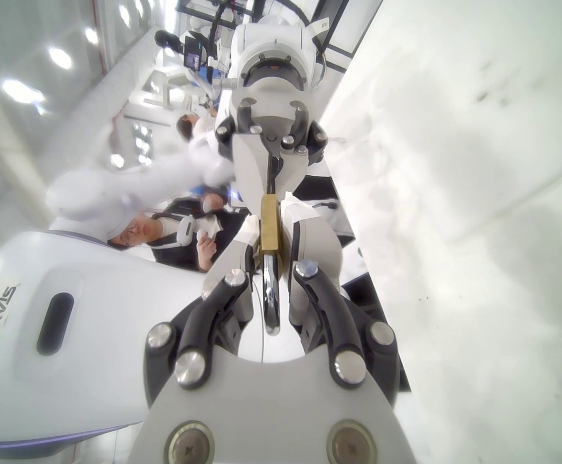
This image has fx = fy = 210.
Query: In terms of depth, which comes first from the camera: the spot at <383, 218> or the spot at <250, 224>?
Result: the spot at <250, 224>
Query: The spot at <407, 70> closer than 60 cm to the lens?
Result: yes
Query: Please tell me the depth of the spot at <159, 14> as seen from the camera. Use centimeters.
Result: 363.9 cm
